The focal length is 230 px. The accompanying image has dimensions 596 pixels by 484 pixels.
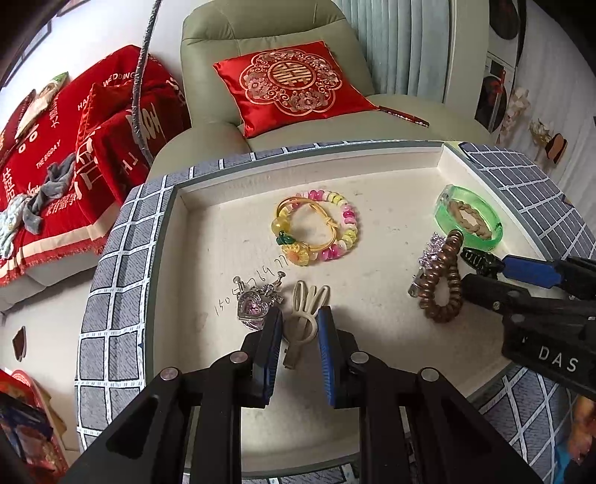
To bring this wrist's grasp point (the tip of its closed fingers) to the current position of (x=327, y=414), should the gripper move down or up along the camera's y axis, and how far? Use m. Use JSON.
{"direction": "down", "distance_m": 0.049}

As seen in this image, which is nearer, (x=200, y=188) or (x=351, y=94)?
(x=200, y=188)

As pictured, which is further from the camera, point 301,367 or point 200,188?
point 200,188

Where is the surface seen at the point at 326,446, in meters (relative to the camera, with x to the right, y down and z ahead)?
(0.013, 0.100, 0.088)

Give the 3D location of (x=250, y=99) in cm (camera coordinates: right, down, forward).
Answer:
(-14.3, -44.2, 53.5)

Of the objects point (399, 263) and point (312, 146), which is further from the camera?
point (312, 146)

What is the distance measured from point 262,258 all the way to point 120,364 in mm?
140

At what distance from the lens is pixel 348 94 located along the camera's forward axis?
0.573 metres

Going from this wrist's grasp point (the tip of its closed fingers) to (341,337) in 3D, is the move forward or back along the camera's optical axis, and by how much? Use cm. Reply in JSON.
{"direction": "back", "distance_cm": 3.6}

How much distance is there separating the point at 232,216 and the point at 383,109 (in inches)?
25.49

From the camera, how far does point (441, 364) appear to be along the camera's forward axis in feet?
0.350

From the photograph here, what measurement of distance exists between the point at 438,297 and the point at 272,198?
0.514 feet

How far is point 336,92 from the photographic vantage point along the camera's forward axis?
562mm

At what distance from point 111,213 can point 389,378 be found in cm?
77.0

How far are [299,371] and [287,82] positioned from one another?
0.701 m

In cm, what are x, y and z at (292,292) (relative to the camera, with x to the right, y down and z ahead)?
(-0.5, 2.4, 14.1)

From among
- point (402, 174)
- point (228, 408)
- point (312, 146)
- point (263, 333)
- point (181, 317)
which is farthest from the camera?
point (312, 146)

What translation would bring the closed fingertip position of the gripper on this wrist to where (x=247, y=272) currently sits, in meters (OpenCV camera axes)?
(-0.036, -0.022, 0.024)

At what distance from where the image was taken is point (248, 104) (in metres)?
0.541

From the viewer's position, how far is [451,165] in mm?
205

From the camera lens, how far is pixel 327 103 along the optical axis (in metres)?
0.561

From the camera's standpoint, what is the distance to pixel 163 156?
414 millimetres

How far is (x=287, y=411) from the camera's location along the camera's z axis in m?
0.101

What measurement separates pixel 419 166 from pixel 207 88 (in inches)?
30.83

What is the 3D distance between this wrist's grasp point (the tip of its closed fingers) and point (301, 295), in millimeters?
14

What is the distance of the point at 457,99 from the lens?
25.86 inches

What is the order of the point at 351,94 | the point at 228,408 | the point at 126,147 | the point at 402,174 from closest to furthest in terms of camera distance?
the point at 228,408 < the point at 402,174 < the point at 126,147 < the point at 351,94
